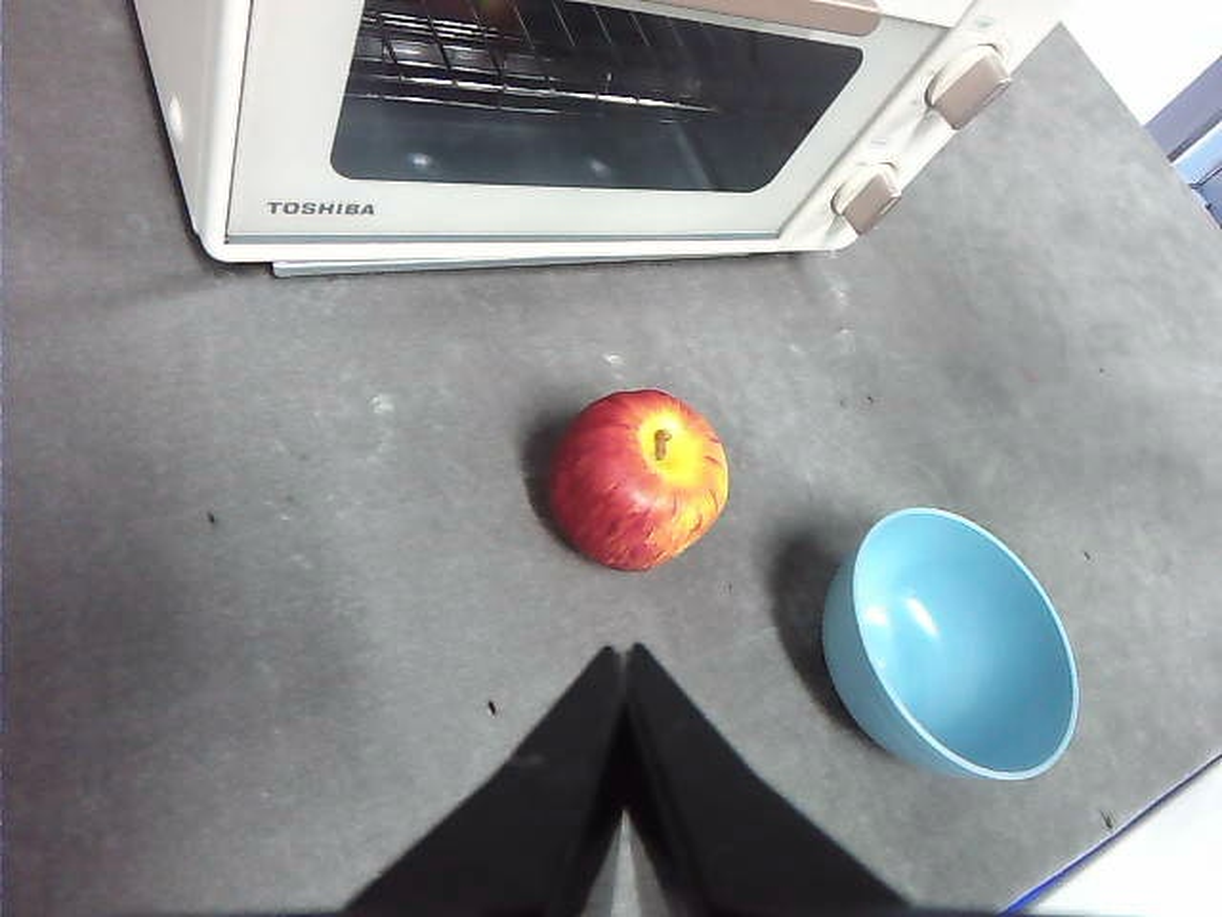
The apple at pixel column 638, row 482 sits 34.3 cm from the camera.
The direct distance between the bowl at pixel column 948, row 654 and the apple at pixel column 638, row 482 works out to 19.6 cm.
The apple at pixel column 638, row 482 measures 7.7 cm across.
